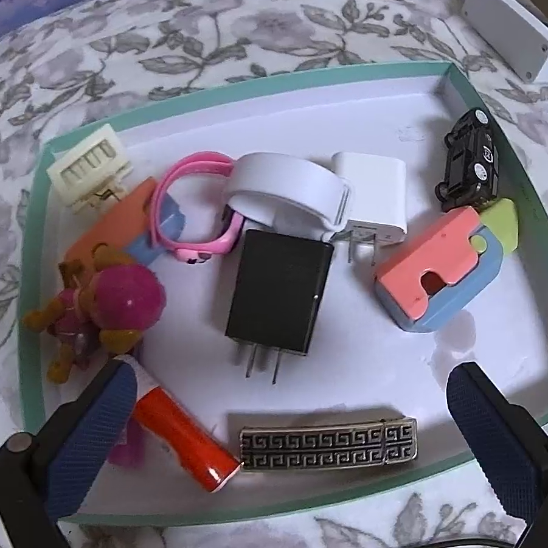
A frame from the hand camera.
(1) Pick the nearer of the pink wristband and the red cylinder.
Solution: the red cylinder
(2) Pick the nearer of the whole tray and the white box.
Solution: the whole tray
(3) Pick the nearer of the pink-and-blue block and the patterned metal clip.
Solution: the patterned metal clip
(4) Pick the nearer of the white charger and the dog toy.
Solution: the dog toy
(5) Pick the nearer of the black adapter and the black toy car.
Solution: the black adapter
